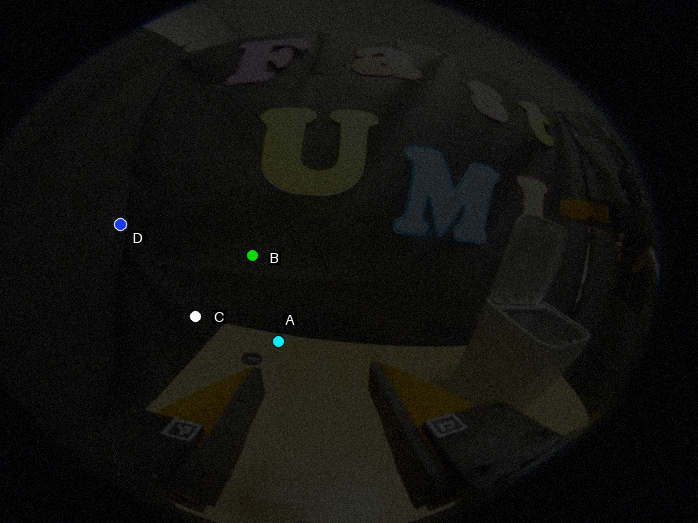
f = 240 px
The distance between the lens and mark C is 66.4 centimeters.
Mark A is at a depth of 61.7 centimeters.
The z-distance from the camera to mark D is 52.7 centimeters.
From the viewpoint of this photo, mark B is 66.9 centimeters away.
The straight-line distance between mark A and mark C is 33.9 centimeters.
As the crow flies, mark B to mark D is 56.6 centimeters.
